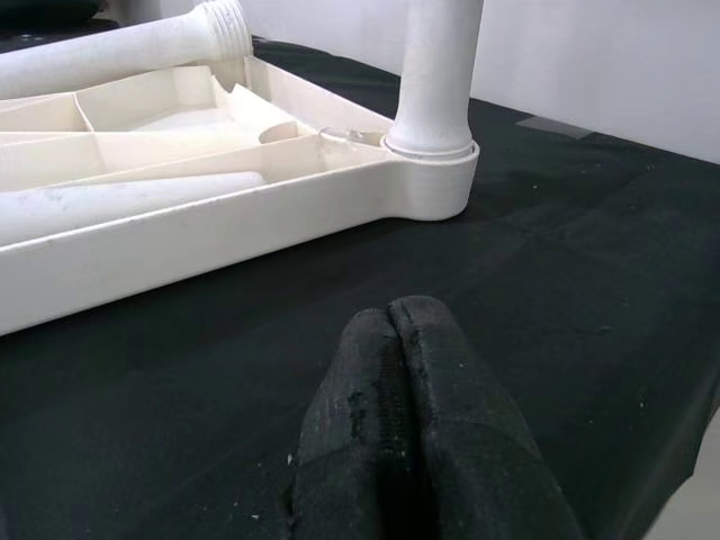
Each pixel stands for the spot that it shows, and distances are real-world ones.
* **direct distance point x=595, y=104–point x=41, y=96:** 46 centimeters
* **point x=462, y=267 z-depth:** 24 centimeters
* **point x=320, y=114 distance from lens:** 34 centimeters
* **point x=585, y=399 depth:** 17 centimeters
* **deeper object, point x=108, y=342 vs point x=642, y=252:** Point x=642, y=252
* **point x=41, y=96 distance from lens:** 35 centimeters
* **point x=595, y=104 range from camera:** 41 centimeters
